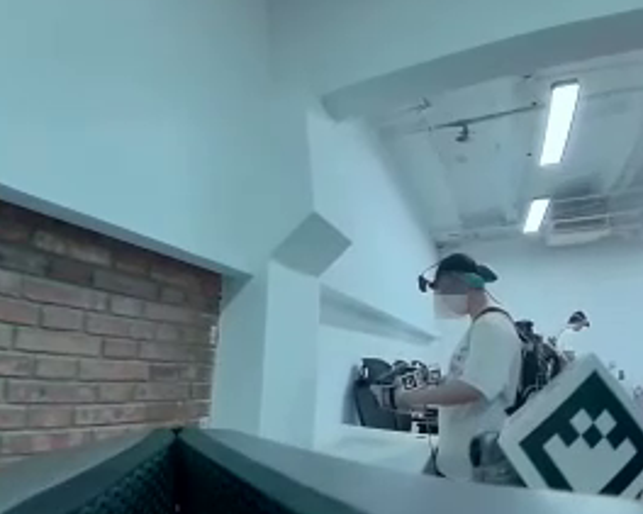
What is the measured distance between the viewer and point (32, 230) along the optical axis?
2.044 ft

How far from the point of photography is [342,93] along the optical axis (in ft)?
4.719

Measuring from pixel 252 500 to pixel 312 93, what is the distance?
147.5 cm

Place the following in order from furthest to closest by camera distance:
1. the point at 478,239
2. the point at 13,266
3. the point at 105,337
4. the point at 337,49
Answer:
the point at 478,239, the point at 337,49, the point at 105,337, the point at 13,266

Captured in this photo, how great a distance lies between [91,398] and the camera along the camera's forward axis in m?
0.729

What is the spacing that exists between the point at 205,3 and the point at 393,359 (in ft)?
10.236

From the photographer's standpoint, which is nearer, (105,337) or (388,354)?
(105,337)

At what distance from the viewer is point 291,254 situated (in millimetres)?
1290

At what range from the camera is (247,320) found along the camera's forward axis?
46.83 inches

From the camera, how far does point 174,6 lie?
0.968m

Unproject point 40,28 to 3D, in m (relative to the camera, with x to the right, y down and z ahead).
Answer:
(-0.539, -0.501, 0.533)

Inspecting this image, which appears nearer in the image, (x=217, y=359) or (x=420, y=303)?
(x=217, y=359)

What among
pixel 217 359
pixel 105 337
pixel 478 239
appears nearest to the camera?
pixel 105 337

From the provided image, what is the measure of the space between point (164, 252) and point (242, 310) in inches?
15.28

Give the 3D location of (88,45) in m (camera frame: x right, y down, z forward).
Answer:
(-0.492, -0.506, 0.653)

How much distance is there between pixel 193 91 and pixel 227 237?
463 mm

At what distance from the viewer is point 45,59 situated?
545 millimetres

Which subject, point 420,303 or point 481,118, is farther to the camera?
point 420,303

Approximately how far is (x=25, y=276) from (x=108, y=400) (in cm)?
38.6

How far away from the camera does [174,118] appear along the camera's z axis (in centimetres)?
90.9

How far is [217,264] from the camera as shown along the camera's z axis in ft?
3.457

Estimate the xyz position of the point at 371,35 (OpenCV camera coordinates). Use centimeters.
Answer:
(24.7, -86.0, 140.3)

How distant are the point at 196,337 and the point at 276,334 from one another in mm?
264
